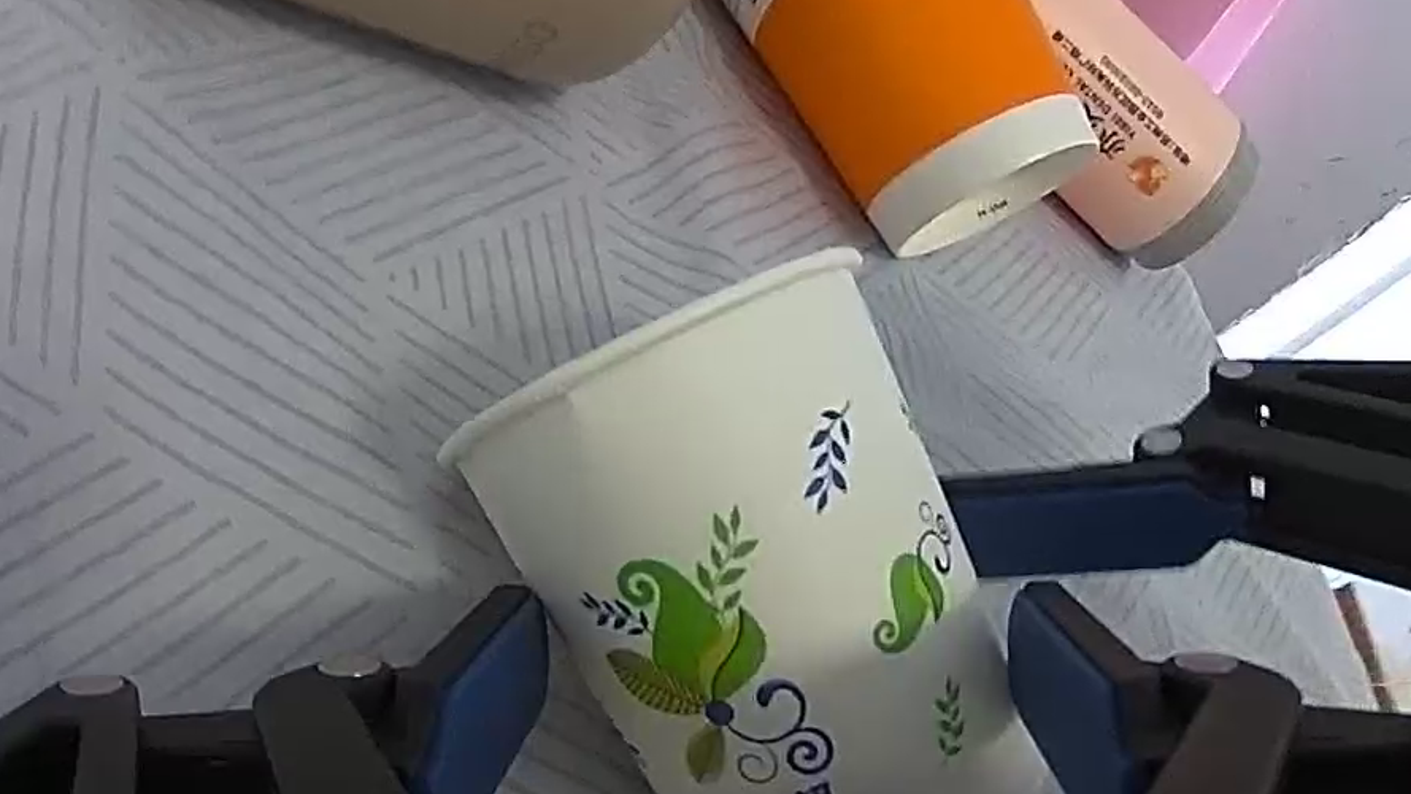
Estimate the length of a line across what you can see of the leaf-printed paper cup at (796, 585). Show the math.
Real size ≈ 5.1 cm
Edge pixels: (584, 674), (949, 522)
Size in the image = √((949 - 584)² + (674 - 522)²) = 395 px
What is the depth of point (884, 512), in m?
0.147
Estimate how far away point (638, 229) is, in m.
0.242
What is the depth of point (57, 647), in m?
0.128
